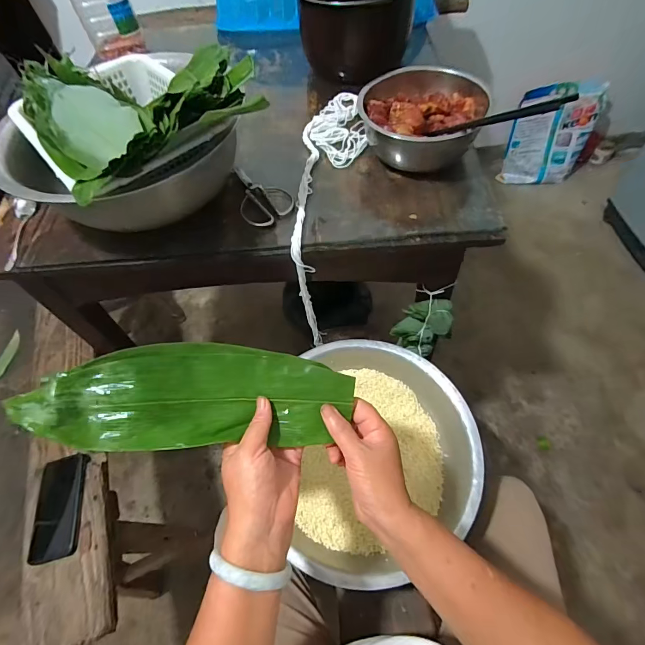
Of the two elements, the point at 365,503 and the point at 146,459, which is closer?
the point at 365,503

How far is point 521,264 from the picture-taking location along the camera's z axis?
1308 mm

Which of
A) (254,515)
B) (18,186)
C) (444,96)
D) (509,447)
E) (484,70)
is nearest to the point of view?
(254,515)

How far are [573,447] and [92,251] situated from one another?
1.300 m

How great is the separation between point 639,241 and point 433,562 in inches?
61.67

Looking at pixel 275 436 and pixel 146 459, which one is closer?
pixel 275 436

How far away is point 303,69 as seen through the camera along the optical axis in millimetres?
781

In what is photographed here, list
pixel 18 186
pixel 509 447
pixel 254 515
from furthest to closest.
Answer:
1. pixel 509 447
2. pixel 18 186
3. pixel 254 515

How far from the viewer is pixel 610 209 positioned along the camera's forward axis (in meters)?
1.478

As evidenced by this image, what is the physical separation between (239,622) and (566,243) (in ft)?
5.180

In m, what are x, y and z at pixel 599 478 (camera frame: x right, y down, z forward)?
(0.777, 0.439, 1.033)

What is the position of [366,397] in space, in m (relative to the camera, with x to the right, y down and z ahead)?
(0.081, 0.137, 0.673)

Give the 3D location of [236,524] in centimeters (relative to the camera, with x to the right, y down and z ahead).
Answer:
(-7.5, 17.8, 32.4)

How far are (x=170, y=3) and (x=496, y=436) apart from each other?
1.673 m

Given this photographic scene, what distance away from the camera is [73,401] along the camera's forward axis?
1.143ft

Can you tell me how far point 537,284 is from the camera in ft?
4.149

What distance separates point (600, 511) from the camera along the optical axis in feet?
3.134

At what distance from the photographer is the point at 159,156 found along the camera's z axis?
39.9 centimetres

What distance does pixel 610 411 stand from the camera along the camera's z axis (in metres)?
1.122

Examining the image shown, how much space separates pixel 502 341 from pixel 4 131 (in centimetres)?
135.4

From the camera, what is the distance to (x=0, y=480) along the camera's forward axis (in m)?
1.177

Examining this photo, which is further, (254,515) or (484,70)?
(484,70)

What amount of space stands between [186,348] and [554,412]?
3.826ft
